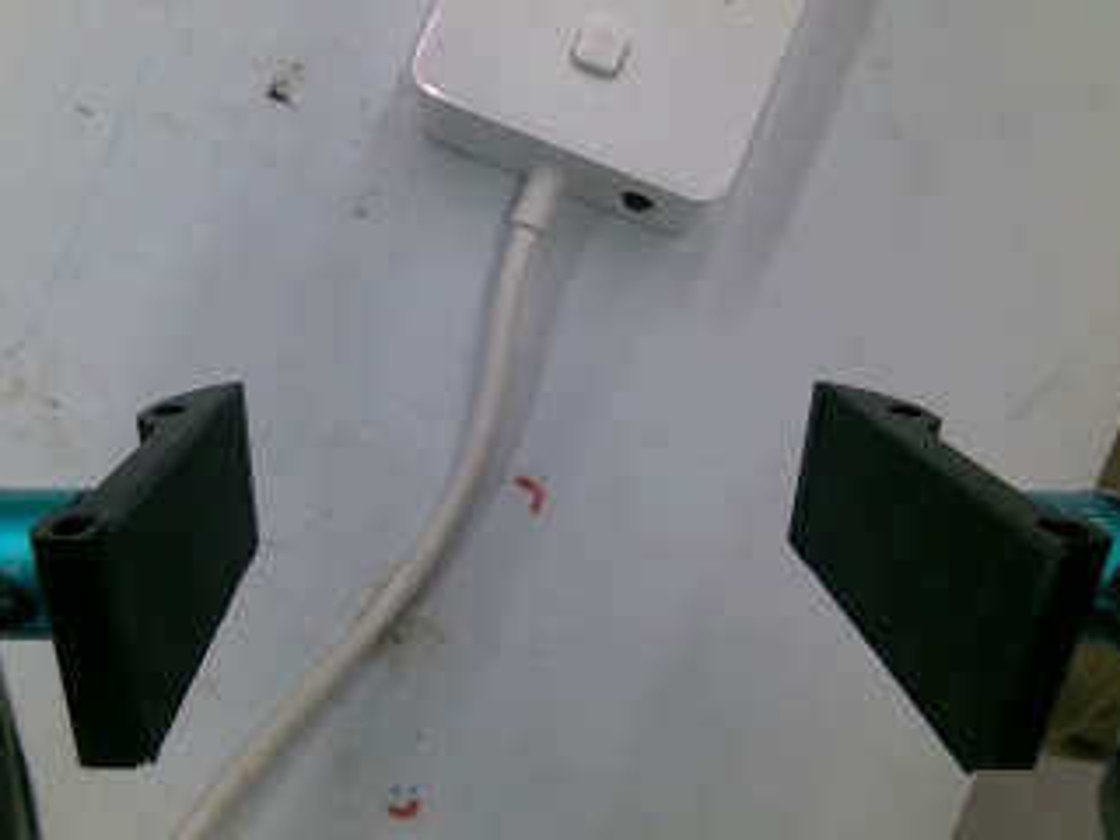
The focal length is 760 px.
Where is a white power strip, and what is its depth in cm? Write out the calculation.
Pixel: (614, 89)
Edges: (421, 115), (757, 115)
Apparent size = 757 - 421 = 336 px
True size ≈ 8.5 cm
Depth = focal length × true size / apparent size = 760 × 8.5 / 336 = 19.2 cm
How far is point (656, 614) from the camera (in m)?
0.213
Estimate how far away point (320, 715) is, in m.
0.215
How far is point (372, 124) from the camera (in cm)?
21.9
